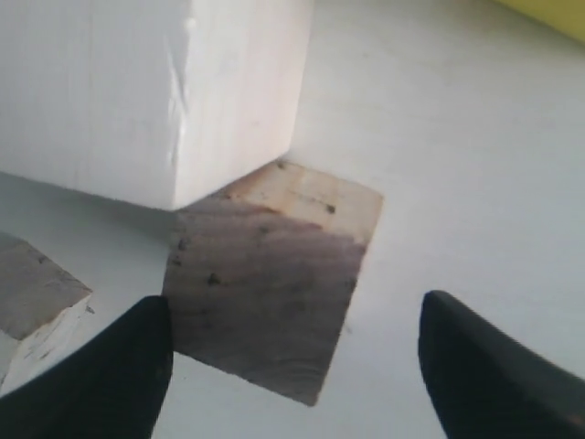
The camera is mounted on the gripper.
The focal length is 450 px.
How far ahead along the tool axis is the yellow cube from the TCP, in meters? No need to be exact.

0.02 m

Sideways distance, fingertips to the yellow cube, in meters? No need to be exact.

0.07 m right

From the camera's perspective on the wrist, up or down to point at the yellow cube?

up

